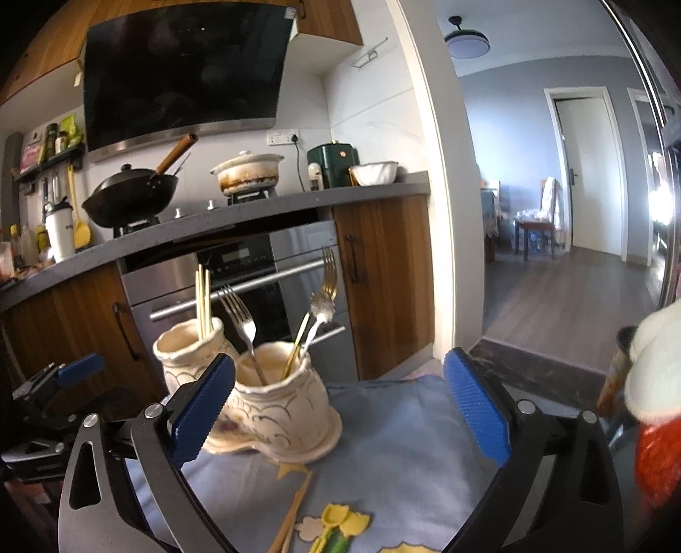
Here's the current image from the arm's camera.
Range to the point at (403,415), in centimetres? Around 28 centimetres.
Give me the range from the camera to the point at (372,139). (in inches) Its depth is about 43 inches.
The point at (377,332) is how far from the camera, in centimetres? It's 93 centimetres away.
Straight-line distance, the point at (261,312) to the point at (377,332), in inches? I'd say 17 inches.
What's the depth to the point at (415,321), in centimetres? Roughly 105 centimetres from the viewpoint.
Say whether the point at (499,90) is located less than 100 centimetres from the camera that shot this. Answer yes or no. no
